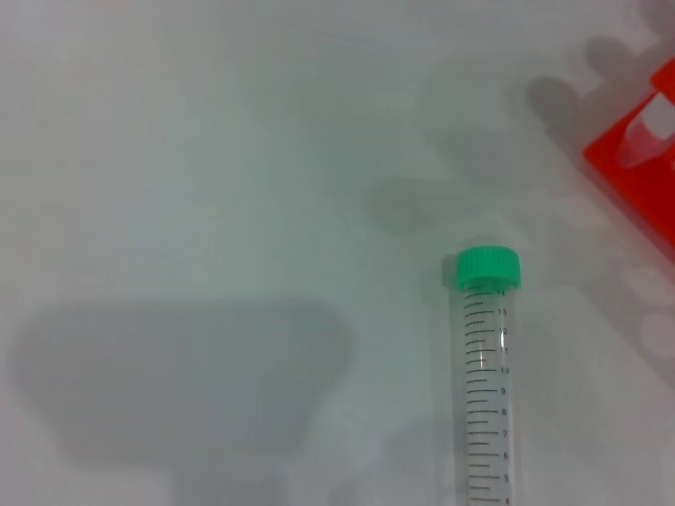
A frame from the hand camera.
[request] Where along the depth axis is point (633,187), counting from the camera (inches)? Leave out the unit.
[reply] 9.6
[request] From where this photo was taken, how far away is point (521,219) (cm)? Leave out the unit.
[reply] 24.3
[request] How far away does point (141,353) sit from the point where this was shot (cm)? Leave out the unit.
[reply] 20.9
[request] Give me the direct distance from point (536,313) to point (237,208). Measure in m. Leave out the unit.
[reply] 0.113
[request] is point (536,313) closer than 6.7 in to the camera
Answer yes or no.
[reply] No
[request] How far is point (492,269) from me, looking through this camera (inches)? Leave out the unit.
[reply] 8.4
